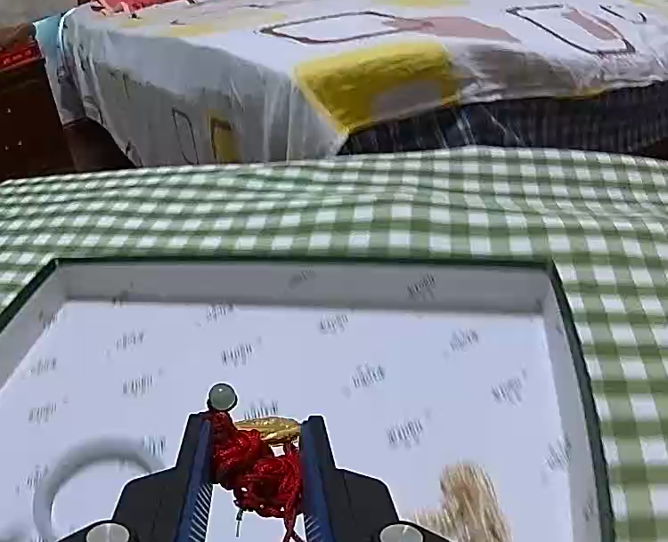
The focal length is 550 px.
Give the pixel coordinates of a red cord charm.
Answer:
(257, 473)

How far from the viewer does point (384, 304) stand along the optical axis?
328mm

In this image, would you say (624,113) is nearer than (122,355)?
No

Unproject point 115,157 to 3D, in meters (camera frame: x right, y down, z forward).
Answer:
(-0.843, -0.457, 1.999)

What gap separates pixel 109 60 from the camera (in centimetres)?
135.2

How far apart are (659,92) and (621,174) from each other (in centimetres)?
66.6

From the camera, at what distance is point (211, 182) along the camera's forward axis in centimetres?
51.9

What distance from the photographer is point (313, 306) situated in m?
0.337

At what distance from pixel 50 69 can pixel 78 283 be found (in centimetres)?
222.1

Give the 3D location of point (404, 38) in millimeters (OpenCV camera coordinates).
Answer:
(101, -309, 687)

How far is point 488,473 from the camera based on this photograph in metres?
0.229

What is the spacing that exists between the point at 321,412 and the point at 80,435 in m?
0.129

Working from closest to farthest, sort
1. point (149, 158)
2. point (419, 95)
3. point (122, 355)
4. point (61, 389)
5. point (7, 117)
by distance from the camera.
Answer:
point (61, 389), point (122, 355), point (419, 95), point (149, 158), point (7, 117)

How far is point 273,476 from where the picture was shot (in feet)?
0.364

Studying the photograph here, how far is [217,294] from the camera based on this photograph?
345 millimetres

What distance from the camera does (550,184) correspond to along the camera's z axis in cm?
49.2

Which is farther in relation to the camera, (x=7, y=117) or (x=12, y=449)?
(x=7, y=117)

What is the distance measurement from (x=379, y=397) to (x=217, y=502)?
9.6 centimetres

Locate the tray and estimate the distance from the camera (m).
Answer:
[582, 401], 0.222 m
